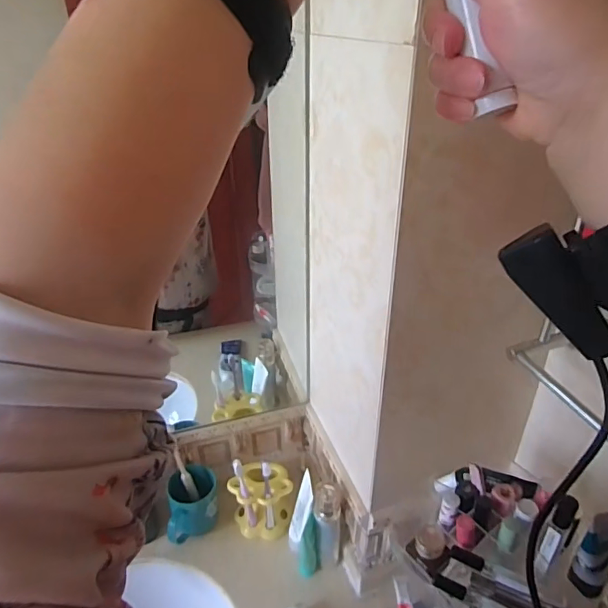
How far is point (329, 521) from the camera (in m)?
0.760
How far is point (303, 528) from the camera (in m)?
0.773
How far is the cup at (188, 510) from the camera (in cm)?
83.2
